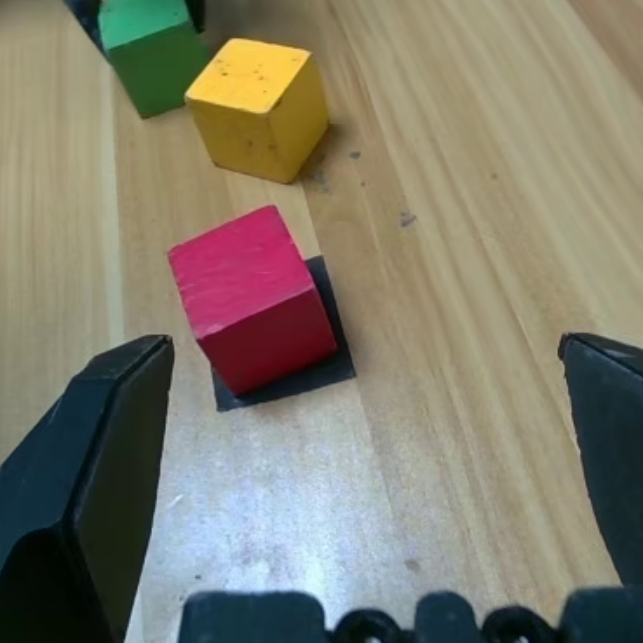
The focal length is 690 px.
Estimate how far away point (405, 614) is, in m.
0.19
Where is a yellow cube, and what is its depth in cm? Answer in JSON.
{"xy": [257, 101], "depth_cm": 26.5}
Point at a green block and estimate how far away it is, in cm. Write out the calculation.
Pixel: (155, 49)
Edge pixels: (113, 66), (195, 30)
Apparent size = √((195 - 113)² + (66 - 30)²) = 90 px
True size ≈ 4.1 cm
Depth = focal length · true size / apparent size = 690 · 4.1 / 90 = 31.4 cm
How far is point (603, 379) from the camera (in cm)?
10.9
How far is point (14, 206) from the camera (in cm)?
31.8
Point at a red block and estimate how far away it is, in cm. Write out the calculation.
Pixel: (260, 324)
Edge pixels: (217, 229), (285, 374)
Apparent size = √((285 - 217)² + (374 - 229)²) = 160 px
True size ≈ 5.5 cm
Depth = focal length · true size / apparent size = 690 · 5.5 / 160 = 23.7 cm
